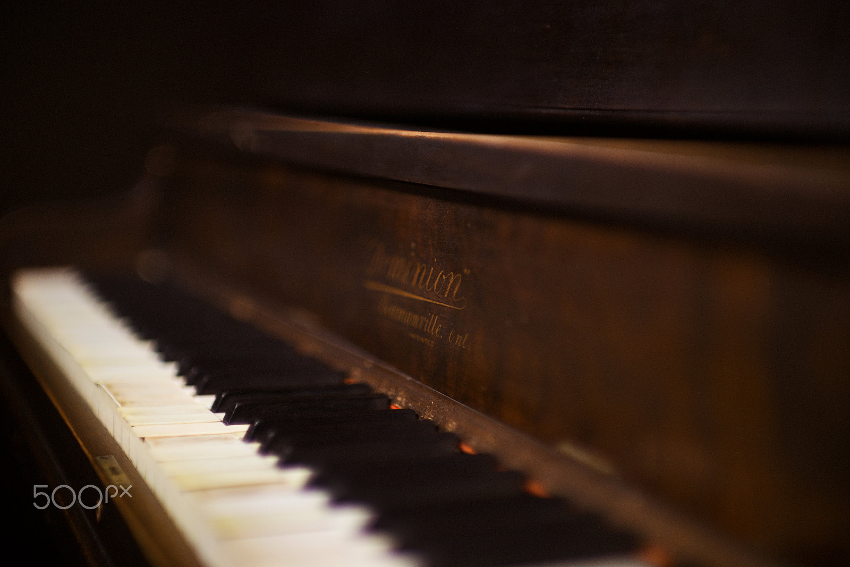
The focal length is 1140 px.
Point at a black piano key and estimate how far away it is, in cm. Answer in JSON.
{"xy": [372, 451], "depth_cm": 52.4}
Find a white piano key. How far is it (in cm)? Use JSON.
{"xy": [219, 463], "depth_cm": 51.8}
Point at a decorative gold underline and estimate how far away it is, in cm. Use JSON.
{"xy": [401, 293], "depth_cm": 62.8}
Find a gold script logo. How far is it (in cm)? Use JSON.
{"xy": [414, 279], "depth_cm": 61.6}
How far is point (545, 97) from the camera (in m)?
0.593
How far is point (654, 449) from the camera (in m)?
0.456
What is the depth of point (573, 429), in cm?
49.4
